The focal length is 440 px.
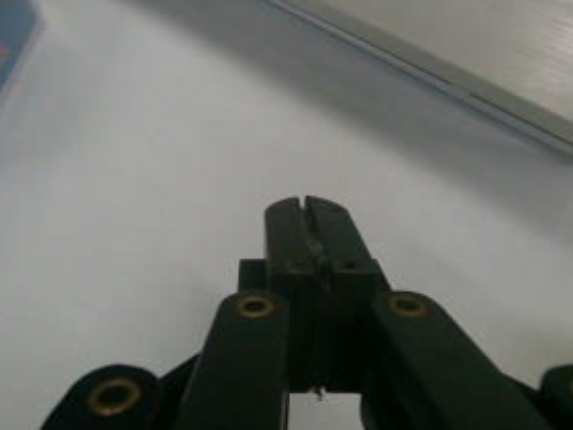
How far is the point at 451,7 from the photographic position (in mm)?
208

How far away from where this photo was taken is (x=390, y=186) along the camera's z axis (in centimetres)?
17.8

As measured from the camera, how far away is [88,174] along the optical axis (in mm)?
178

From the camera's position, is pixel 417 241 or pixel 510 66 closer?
pixel 417 241

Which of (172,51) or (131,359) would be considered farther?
(172,51)

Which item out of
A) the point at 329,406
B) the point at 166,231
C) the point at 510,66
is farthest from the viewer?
the point at 510,66

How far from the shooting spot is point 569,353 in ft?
0.49

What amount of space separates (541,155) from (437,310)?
14.6 centimetres

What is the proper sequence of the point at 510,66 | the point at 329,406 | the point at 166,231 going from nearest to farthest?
the point at 329,406 < the point at 166,231 < the point at 510,66

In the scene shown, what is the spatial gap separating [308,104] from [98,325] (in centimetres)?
12.4

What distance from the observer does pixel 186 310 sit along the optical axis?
6.03 inches

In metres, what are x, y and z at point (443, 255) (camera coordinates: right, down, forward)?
(0.057, 0.015, 0.165)

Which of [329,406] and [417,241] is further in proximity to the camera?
[417,241]

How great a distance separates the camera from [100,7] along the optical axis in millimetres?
227

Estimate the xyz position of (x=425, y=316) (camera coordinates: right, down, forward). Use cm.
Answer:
(2.1, 1.6, 7.0)

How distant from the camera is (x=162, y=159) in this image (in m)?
0.18

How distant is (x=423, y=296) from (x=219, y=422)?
0.04 m

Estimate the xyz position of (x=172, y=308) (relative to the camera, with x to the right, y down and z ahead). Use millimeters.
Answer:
(-40, 33, 153)

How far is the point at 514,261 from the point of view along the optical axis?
0.540ft

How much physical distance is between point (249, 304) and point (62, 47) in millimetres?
200

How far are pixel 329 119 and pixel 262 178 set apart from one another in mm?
42

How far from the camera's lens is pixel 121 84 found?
0.20 meters

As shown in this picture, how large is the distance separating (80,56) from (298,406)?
0.612 ft
